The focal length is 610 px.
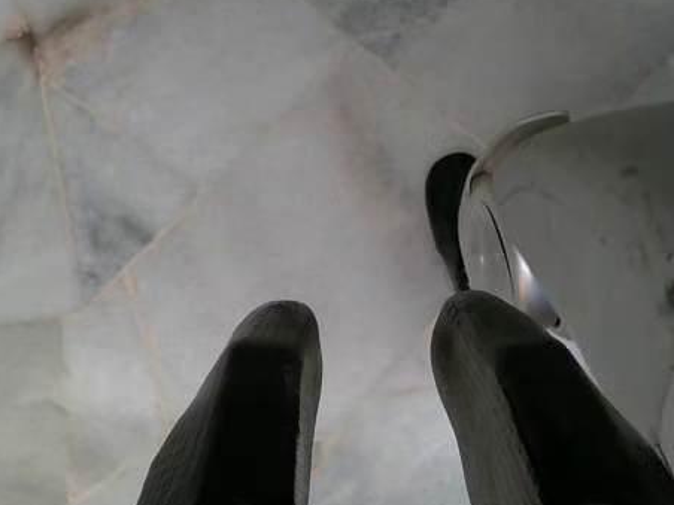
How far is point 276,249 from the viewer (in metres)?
0.670

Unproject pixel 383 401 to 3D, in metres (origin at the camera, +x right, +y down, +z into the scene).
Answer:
(0.052, 0.165, 0.665)

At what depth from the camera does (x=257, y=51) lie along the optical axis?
26.06 inches

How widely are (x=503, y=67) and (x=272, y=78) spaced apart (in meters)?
0.244

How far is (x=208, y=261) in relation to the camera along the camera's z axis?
0.679m

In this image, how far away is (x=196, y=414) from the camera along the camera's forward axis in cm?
6.9

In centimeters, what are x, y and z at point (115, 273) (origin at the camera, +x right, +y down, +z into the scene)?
(-25.4, 2.4, 69.2)

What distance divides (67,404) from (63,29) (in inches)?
17.01

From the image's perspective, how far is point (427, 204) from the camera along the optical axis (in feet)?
2.138

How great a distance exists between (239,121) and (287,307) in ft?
1.969

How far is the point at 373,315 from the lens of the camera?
2.173 ft

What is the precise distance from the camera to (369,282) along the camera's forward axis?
0.661 meters

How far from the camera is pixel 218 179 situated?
673 millimetres

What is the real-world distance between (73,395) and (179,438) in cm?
72.0

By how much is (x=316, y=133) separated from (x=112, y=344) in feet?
1.108

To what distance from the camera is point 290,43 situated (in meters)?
0.658

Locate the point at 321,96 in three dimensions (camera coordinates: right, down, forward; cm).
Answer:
(-1.7, -16.7, 65.7)
